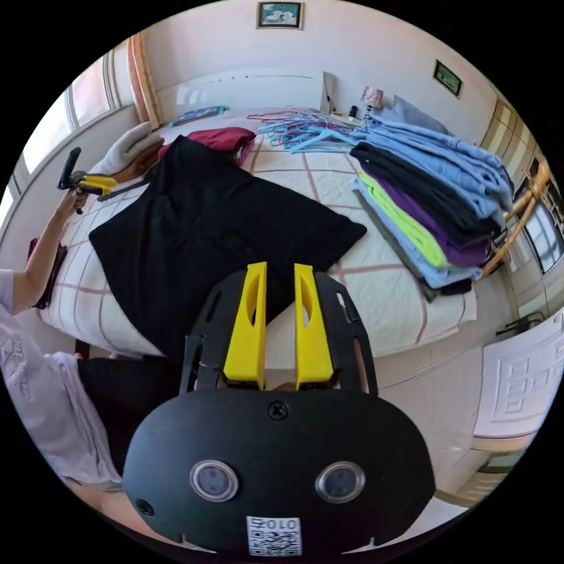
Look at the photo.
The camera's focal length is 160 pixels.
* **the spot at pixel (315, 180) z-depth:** 17 in
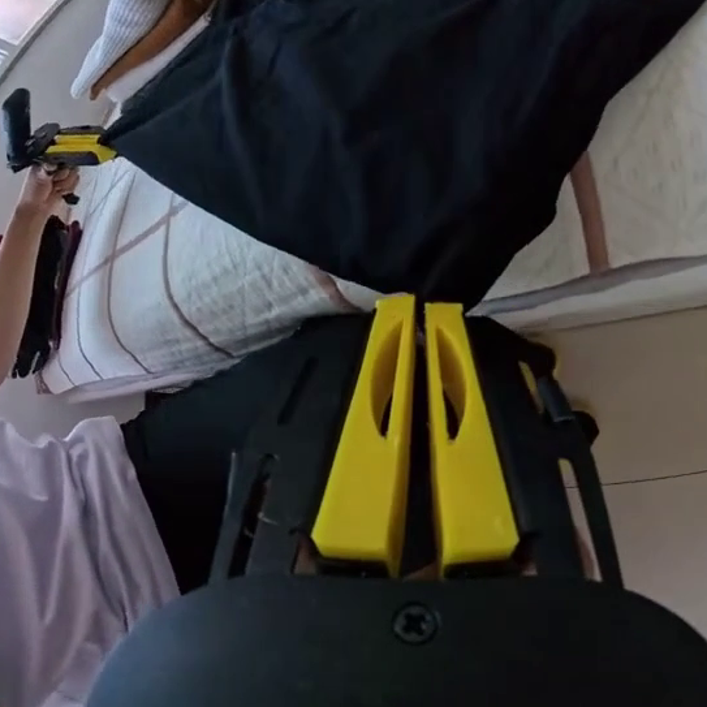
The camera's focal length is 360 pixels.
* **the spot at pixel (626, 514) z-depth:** 20 in
